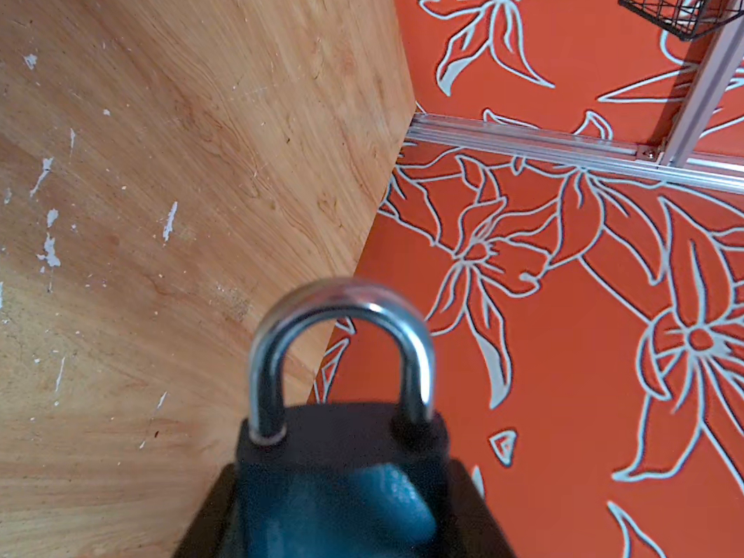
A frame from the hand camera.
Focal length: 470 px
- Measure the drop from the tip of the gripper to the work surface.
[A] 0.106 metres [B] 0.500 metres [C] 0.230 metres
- C
